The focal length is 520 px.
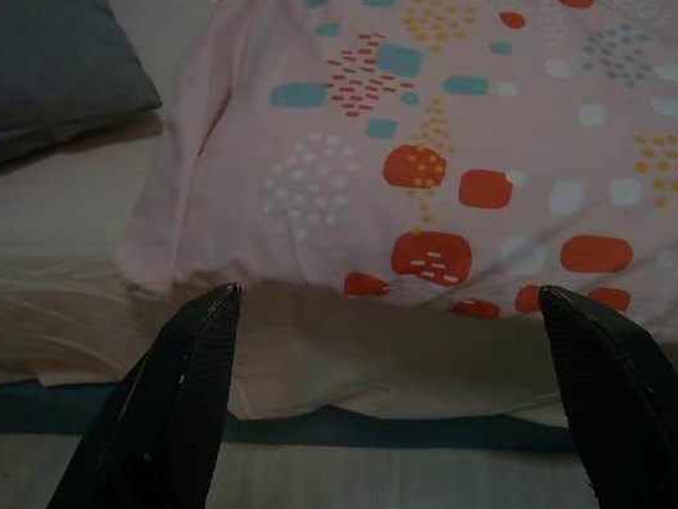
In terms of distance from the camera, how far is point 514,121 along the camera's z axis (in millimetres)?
339

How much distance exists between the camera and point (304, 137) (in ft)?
1.153

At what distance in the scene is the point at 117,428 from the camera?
0.236 ft

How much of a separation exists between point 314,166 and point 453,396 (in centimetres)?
30.2

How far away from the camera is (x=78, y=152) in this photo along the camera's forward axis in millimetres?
485

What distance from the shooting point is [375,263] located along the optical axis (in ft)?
1.097

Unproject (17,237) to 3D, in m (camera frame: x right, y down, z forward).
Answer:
(-0.283, -0.015, 0.452)

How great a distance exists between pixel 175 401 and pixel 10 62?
1.578 ft

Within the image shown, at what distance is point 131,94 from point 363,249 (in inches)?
10.66

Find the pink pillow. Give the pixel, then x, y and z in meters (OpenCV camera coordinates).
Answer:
(476, 99), at (0.095, -0.107, 0.348)

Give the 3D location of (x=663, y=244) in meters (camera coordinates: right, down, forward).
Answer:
(0.194, -0.006, 0.303)

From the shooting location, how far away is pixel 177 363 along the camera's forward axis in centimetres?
8.1

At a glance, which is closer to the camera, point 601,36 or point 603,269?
point 603,269

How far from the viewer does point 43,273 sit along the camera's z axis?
17.82 inches

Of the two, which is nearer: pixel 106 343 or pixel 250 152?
pixel 250 152

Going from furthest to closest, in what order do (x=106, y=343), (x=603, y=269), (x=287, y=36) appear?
(x=106, y=343) → (x=287, y=36) → (x=603, y=269)

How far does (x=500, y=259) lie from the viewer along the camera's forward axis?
12.55 inches

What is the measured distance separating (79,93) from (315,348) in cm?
30.4
